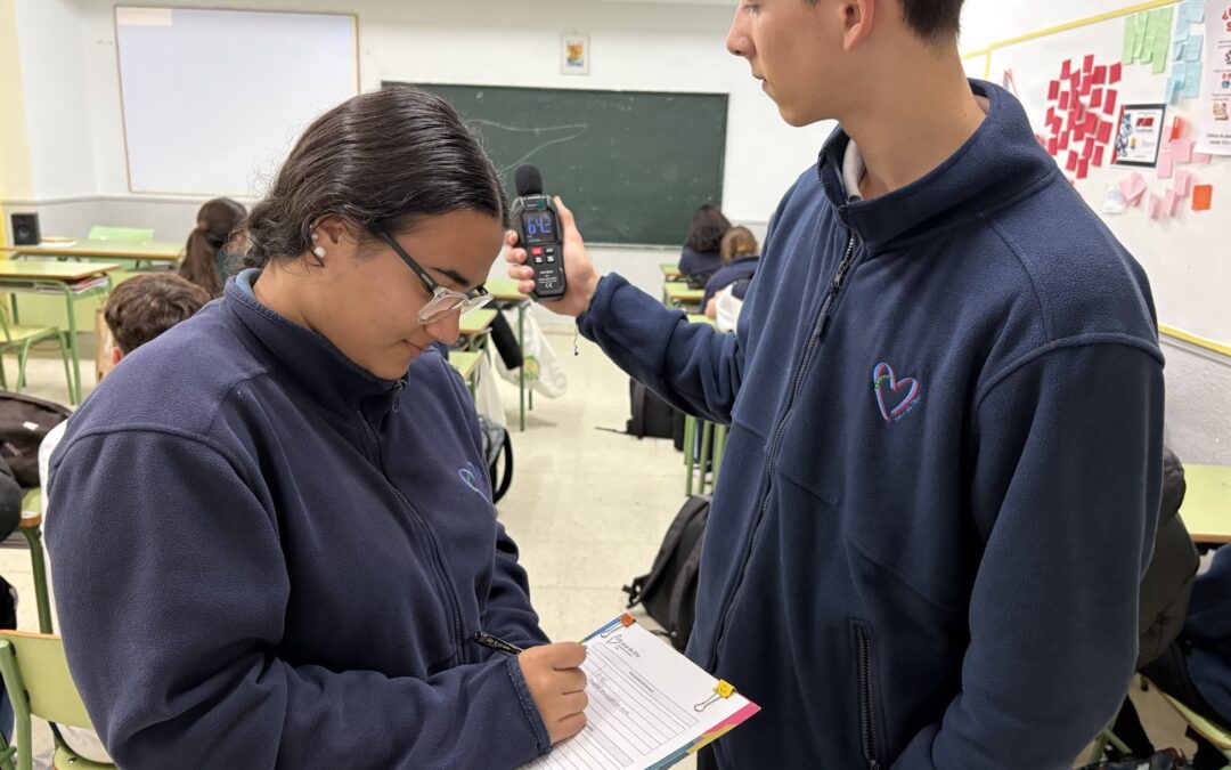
The black handheld device has a depth from the camera of 1486 millimeters.
The distance between the lens and the eyeglasses is 1031 millimeters.
Checking the navy fleece jacket at 923,465 against the black backpack at 675,573, the one with less depth is the navy fleece jacket.
